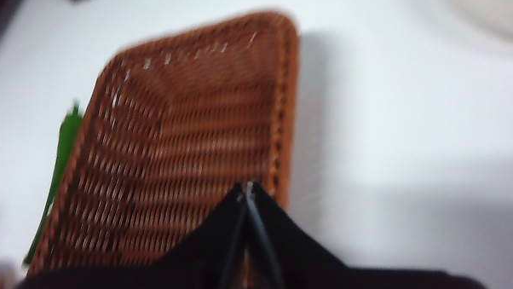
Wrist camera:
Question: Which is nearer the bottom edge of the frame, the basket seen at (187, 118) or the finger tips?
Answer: The finger tips are closer to the bottom edge than the basket seen at (187, 118).

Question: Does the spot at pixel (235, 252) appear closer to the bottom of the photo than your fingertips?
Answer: Yes.

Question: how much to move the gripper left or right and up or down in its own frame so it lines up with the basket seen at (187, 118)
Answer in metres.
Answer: Go 0.054 m left and 0.053 m down.

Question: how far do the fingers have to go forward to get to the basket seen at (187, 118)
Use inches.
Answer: 8.5 in forward.

